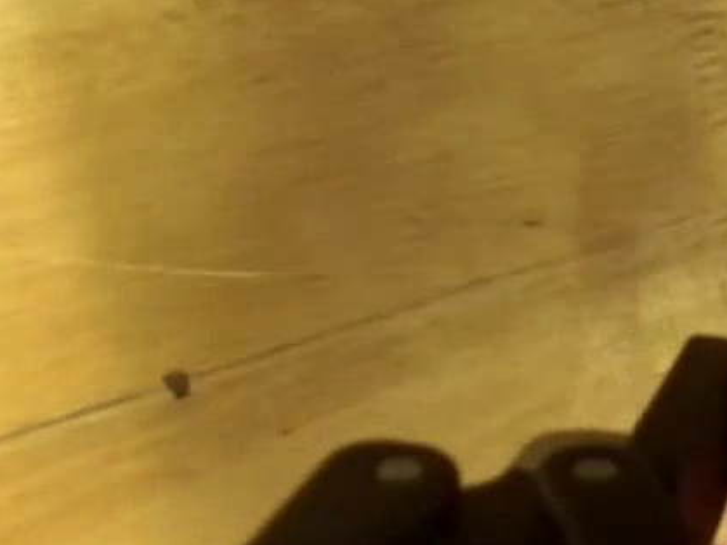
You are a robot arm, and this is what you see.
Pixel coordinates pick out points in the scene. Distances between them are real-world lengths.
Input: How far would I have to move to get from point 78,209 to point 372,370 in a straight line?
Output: Best guess: 2.6 in.
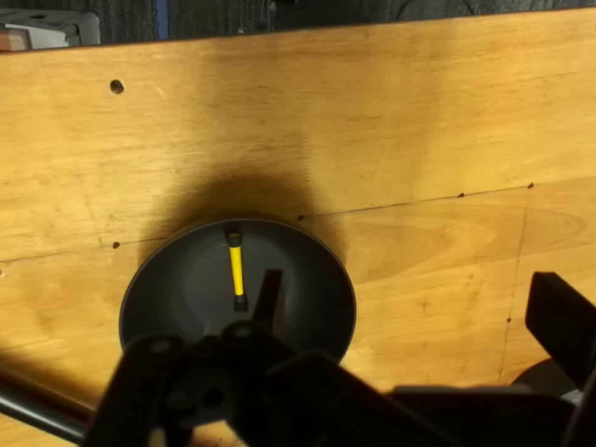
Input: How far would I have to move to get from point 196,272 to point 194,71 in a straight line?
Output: Best guess: 6.2 in.
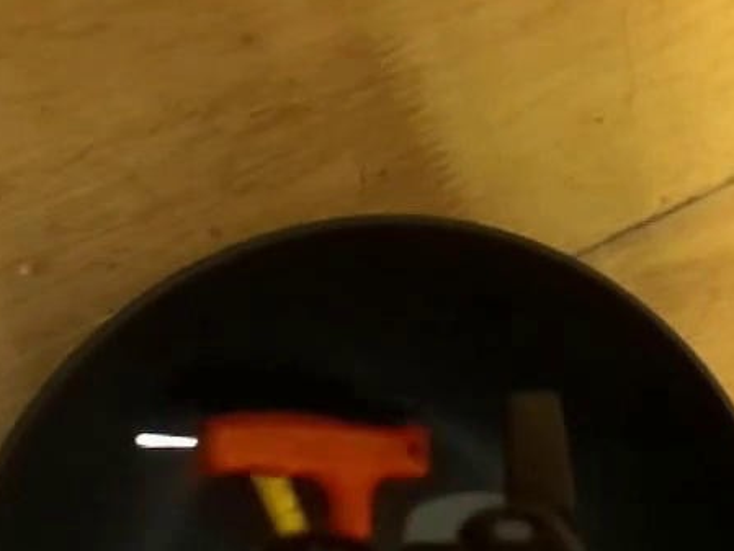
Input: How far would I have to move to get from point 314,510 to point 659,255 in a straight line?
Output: Best guess: 4.5 in.
